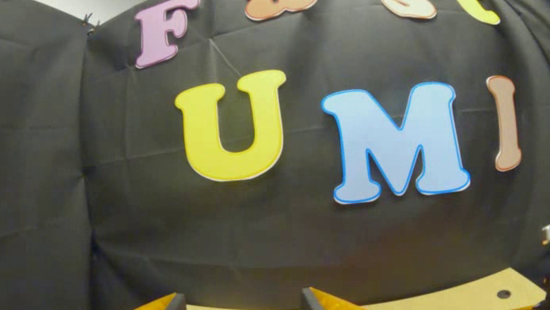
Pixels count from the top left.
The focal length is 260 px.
please estimate depth for the spot at (128, 195)
Give it in millimeters. Roughly is fine.
Answer: The camera is 754 mm from the spot at (128, 195).
From the camera's viewpoint, is the spot at (267, 253) closer in than the spot at (99, 221)? Yes or no?
Answer: yes
Measure how far the spot at (267, 253) and the spot at (324, 149) are from each other. Give it in millimeters. Roughly is fine.
Answer: Best guess: 360 mm.
What depth would a depth sensor at the camera report for the spot at (111, 129), in millimeters? Roughly is fine.
Answer: Somewhere near 808 mm.
I'm trying to figure out if the spot at (97, 138) or the spot at (261, 256) is closer to the camera. Which?
Answer: Pretty sure it's the spot at (261, 256).
